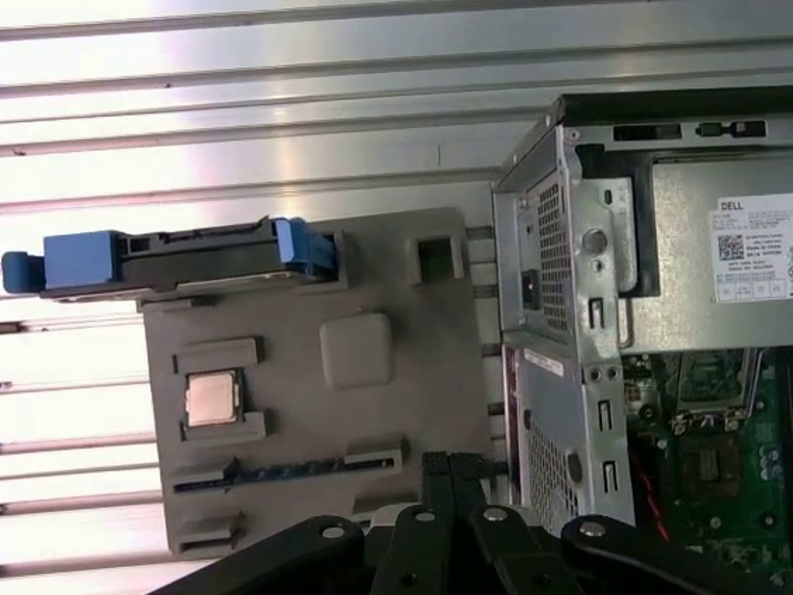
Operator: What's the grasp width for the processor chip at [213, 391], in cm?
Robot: 3 cm
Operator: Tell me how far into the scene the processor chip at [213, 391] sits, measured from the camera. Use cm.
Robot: 36 cm
